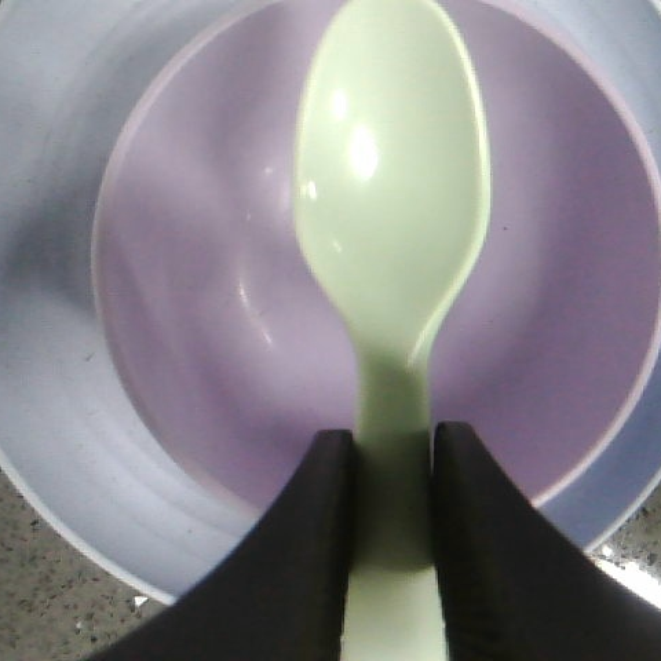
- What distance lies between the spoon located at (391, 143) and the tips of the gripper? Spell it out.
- Fifty-seven millimetres.
